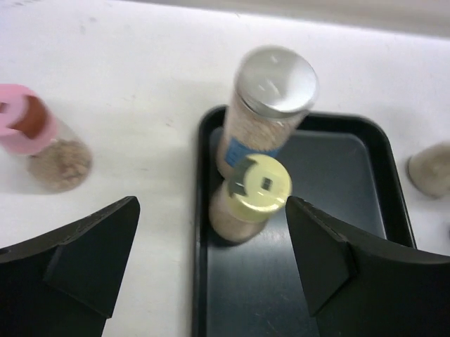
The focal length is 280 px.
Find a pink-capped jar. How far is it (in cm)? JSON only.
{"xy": [55, 156], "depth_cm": 24.3}
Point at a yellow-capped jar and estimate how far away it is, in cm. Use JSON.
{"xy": [256, 191], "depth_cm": 20.5}
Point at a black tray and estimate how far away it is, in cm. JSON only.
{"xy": [338, 161], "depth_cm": 35.0}
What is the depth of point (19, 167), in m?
0.296
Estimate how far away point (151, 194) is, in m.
0.304
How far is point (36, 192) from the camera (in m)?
0.289
